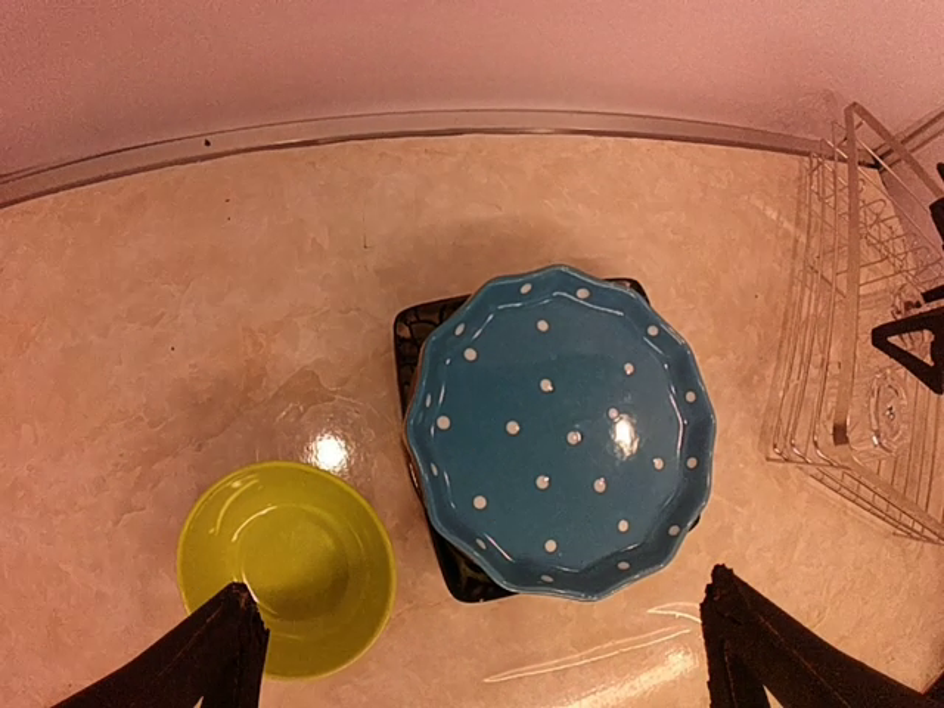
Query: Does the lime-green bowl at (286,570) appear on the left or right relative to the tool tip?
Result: left
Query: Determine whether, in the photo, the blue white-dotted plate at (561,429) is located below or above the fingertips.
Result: above
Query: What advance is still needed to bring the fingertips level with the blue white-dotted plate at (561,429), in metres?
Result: 0.189 m
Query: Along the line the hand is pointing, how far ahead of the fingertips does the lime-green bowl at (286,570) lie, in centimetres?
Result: 12.4 cm
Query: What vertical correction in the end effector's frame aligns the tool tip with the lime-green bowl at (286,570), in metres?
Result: 0.140 m down
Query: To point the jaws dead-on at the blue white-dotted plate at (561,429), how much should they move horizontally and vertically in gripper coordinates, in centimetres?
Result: 5.1 cm right / 8.5 cm down
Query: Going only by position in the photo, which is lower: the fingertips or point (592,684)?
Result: point (592,684)
